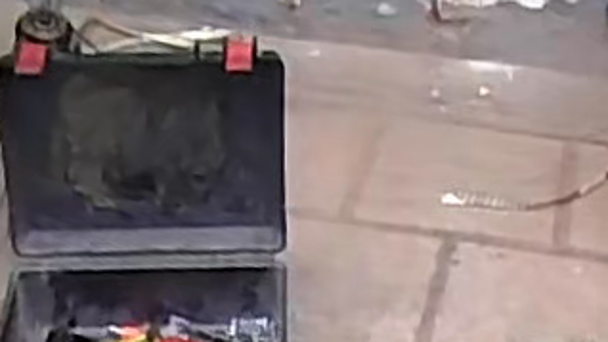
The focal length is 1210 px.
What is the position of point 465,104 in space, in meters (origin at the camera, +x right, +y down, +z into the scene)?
(0.217, -0.090, 1.616)

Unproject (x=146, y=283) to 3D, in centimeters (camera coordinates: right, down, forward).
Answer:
(-15.8, 11.3, 121.4)

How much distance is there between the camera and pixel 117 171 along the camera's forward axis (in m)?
1.207

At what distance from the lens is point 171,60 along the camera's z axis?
1112mm

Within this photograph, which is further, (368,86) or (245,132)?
(368,86)

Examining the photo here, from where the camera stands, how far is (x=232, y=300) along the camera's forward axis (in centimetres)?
122.9

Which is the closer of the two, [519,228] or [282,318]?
[282,318]

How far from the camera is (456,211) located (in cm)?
141.8

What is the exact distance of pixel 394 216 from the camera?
55.79 inches

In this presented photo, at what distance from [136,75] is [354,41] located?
2.017 feet

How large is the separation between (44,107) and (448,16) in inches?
26.51

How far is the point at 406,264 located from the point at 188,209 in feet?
0.893

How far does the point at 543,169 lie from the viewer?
1.500 meters

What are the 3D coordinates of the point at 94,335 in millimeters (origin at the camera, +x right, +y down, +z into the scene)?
(-213, 167, 1233)

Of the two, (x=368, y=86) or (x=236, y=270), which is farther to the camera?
(x=368, y=86)

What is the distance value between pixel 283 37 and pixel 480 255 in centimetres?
50.1

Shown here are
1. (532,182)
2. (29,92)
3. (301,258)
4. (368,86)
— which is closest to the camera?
(29,92)

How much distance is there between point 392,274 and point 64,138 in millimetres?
398

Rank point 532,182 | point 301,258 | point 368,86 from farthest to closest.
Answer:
point 368,86
point 532,182
point 301,258

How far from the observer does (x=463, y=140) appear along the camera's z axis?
1.558 meters

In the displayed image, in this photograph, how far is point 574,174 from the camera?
1.495 m

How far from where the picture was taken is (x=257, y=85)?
45.17 inches

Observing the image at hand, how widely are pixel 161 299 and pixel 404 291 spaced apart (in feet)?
0.884
